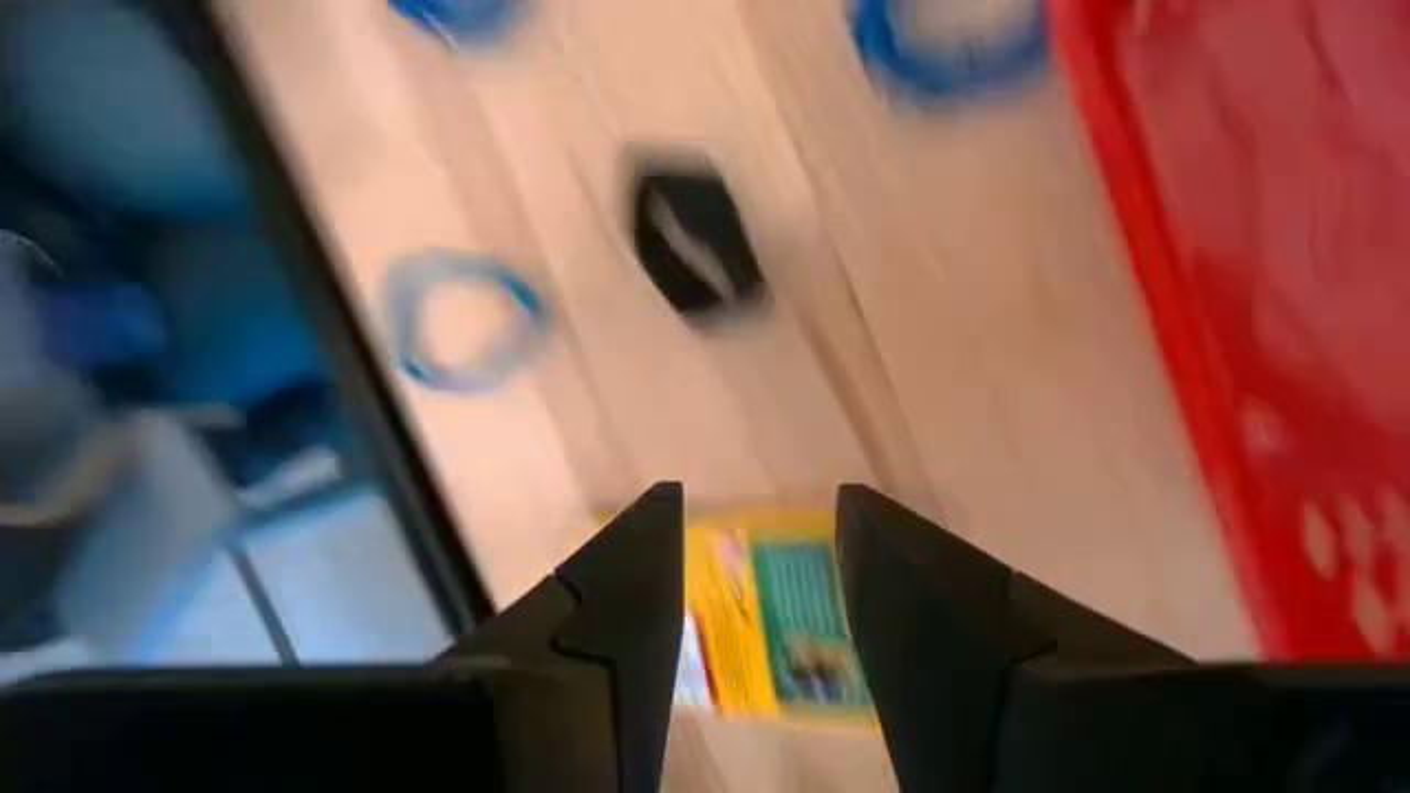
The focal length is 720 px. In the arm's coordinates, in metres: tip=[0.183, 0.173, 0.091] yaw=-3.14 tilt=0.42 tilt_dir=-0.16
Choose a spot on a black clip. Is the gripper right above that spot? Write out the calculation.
Black clip: pixel (695, 239)
Going straight down, the gripper lands at: (895, 355)
Error right in the picture: about -0.063 m
Error up in the picture: about 0.030 m
Picture right, in the arm's axes = (cos(yaw), sin(yaw)) = (cos(-3.14), sin(-3.14)) = (-1.000, -0.002)
Picture up, in the arm's axes = (-sin(yaw), cos(yaw)) = (0.002, -1.000)
Move = error right * picture right + error up * picture up = -0.063 * (-1.000, -0.002) + 0.030 * (0.002, -1.000) = (0.063, -0.030) m
Goal = tip + move = (0.183, 0.173) + (0.063, -0.030) = (0.246, 0.143) m
Distance to move = sqrt(0.063^2 + (-0.030)^2) = 0.070 m
Lined up (within 0.02 m)? 0.070 >= 0.02, so no
